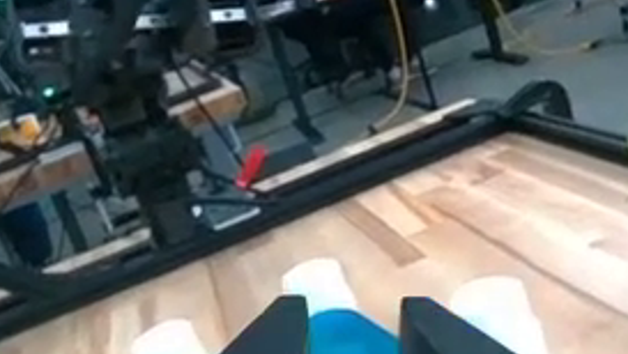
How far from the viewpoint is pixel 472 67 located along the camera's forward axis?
15.151 feet

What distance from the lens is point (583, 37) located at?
4559 mm

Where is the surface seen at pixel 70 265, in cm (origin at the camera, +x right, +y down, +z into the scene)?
(-27.5, 10.0, 83.3)

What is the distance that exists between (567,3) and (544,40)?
47.2cm

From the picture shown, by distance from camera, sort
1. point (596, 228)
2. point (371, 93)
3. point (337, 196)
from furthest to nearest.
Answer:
point (371, 93), point (337, 196), point (596, 228)

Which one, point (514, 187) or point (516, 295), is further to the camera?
point (514, 187)

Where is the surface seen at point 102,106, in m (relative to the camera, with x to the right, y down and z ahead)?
(-0.195, -0.064, 0.689)

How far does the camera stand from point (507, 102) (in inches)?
32.09

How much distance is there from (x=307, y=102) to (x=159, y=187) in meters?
3.870

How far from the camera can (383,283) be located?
22.47 inches

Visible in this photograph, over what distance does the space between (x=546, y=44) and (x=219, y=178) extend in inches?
166.62

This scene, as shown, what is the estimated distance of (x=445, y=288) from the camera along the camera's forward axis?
531 mm

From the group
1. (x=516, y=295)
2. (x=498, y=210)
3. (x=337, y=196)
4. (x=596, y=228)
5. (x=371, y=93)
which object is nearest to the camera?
(x=516, y=295)

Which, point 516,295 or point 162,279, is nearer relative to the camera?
point 516,295

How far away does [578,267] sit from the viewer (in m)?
0.497

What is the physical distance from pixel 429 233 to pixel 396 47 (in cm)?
396.3

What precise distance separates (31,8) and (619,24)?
14.577 ft

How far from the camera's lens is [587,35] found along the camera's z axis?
4530mm

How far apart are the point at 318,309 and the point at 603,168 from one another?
32.6 centimetres

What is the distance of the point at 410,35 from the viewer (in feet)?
15.009

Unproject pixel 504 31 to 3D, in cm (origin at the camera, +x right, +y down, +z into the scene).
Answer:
(122.3, -93.4, 488.5)

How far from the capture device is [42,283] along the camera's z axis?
740 millimetres

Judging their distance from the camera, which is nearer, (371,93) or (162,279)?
(162,279)
